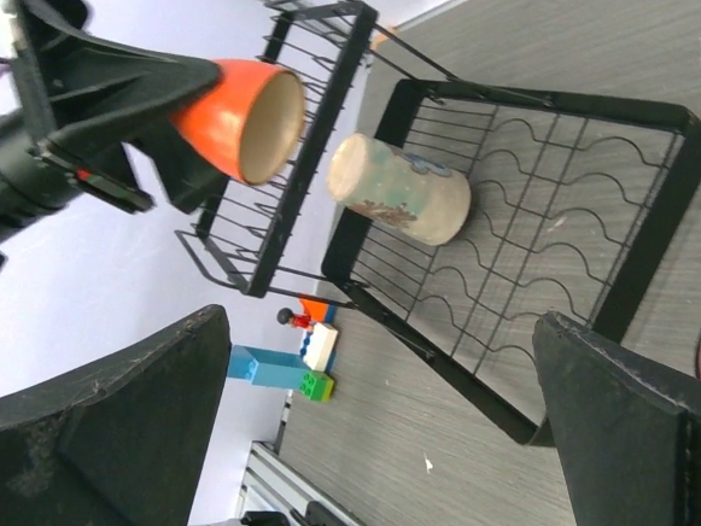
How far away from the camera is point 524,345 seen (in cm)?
48.0

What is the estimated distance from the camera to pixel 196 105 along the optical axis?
263 millimetres

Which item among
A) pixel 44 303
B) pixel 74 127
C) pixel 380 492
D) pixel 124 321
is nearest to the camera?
pixel 74 127

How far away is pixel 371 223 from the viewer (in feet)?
2.406

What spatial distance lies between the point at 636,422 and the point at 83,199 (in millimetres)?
788

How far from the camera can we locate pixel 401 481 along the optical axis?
1.957 feet

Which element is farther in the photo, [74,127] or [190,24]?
[190,24]

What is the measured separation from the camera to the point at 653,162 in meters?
0.416

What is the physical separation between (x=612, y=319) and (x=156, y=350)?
1.183 feet

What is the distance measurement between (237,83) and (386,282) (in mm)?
445

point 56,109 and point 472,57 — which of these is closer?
point 56,109

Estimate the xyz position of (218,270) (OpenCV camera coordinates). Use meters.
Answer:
(-0.136, 0.008, 0.559)

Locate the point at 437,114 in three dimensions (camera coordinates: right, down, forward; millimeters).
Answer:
(114, -194, 670)

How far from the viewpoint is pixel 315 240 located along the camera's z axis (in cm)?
93.3

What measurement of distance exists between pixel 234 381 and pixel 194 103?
686 mm

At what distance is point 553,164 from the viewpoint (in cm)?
49.9

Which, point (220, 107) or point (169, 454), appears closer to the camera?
point (169, 454)

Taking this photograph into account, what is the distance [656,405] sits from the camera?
0.259ft

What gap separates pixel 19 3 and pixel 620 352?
0.322 metres

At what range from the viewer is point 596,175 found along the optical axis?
1.501 ft

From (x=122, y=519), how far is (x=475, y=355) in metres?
0.464

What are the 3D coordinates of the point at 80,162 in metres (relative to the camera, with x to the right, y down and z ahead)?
(-0.132, -0.049, 0.265)

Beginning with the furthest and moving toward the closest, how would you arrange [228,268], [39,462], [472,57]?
[472,57], [228,268], [39,462]
